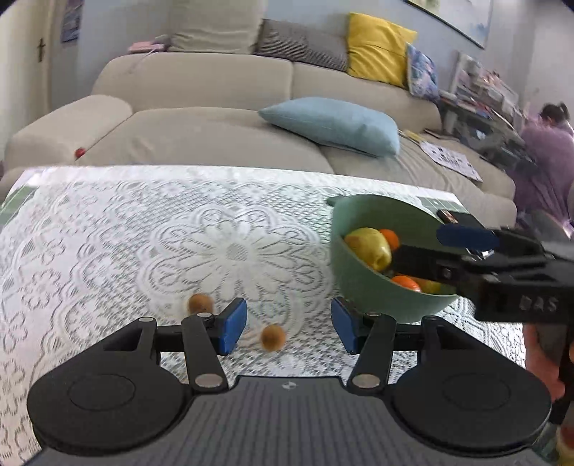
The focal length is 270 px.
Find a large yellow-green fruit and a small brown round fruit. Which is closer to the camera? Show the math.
Large yellow-green fruit: pixel (367, 243), depth ≈ 31.4 cm
Small brown round fruit: pixel (273, 337), depth ≈ 23.5 cm
Compare the depths: 23.5 < 31.4
Closer to the camera: small brown round fruit
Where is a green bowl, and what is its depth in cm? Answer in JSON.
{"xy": [371, 291], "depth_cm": 25.0}
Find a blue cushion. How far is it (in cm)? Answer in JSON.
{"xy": [335, 123], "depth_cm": 74.7}
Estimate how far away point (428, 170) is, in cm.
83.4
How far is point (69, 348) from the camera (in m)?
0.183
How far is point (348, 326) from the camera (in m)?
0.109
